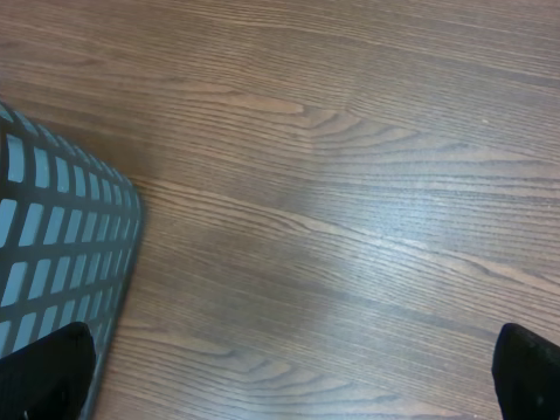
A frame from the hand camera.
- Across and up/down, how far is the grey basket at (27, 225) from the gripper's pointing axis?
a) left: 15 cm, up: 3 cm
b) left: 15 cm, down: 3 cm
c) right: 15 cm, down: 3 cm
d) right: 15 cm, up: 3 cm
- b
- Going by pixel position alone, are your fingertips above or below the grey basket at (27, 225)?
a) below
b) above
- a
